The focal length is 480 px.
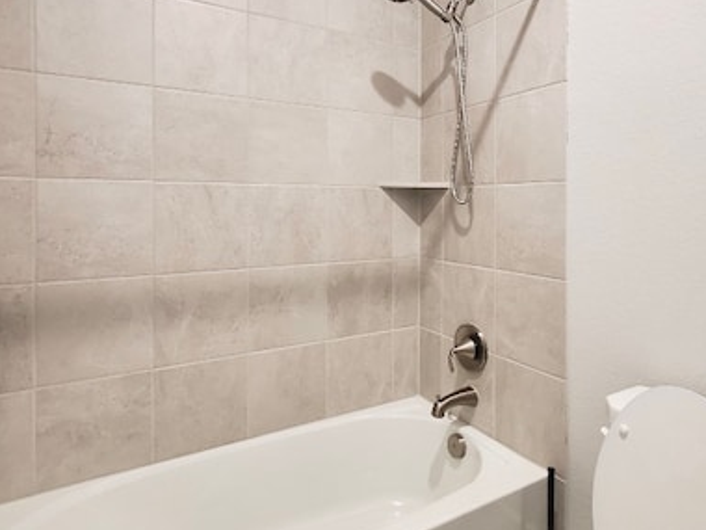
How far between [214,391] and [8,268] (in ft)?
2.05

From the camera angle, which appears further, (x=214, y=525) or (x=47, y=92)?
(x=214, y=525)

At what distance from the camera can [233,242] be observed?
5.02 ft

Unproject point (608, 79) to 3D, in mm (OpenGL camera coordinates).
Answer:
(625, 454, -1049)

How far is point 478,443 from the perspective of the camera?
1520 mm

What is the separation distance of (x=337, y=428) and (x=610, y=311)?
3.23 ft

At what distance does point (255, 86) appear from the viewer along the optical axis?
1.49 m

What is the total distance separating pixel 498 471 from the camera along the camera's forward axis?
136cm

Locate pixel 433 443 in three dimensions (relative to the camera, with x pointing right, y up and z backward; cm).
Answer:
(29, -60, -168)

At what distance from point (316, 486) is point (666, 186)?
1.38 m

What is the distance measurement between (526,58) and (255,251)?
1010 millimetres

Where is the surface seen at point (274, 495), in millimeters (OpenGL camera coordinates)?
(-228, -705, -1627)

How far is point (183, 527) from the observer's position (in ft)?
5.00

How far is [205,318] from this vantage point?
153 cm

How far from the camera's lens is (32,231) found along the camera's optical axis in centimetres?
132

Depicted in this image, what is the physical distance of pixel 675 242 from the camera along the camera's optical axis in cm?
95

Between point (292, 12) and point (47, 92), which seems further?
point (292, 12)

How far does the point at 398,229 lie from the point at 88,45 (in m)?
1.08

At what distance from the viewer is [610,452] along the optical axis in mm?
980

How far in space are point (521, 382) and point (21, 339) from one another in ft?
4.37
